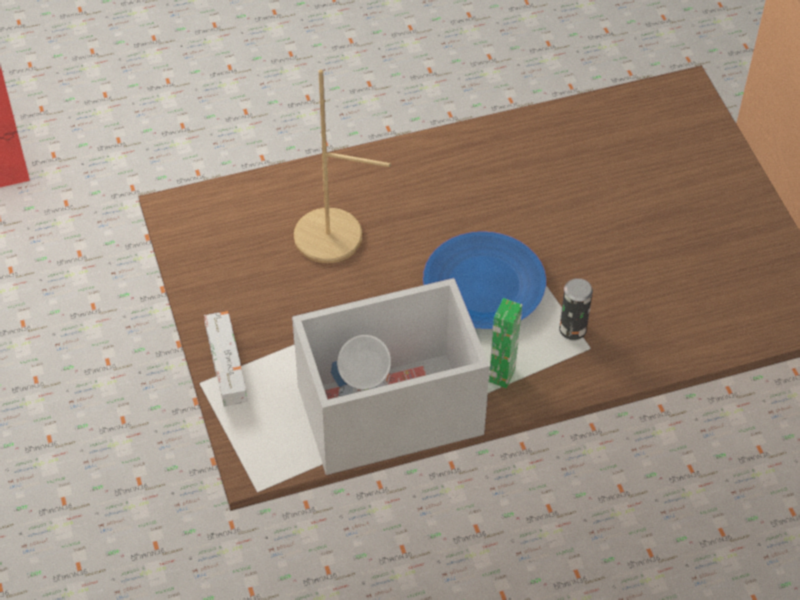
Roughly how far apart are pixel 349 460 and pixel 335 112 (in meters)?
1.825

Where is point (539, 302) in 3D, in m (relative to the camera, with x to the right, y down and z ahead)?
(0.269, 0.005, 3.283)

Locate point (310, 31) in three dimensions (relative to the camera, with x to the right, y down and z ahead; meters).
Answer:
(-0.256, -0.769, 4.882)

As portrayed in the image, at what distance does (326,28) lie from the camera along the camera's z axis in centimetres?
489.0

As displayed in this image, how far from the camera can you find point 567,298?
315.9cm

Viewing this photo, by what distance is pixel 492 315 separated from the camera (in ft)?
10.755

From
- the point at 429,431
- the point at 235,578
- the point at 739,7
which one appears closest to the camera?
the point at 429,431

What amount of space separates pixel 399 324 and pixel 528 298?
0.319 m

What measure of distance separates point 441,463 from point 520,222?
2.667 feet

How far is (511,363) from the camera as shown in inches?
123.73

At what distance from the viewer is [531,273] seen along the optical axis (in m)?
3.334

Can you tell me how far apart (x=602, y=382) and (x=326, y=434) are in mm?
563

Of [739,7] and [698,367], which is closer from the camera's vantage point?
[698,367]

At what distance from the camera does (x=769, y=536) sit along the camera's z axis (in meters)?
3.905

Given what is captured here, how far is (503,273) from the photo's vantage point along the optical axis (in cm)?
334.4

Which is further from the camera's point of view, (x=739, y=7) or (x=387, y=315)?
(x=739, y=7)

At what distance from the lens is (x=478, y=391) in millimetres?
3003
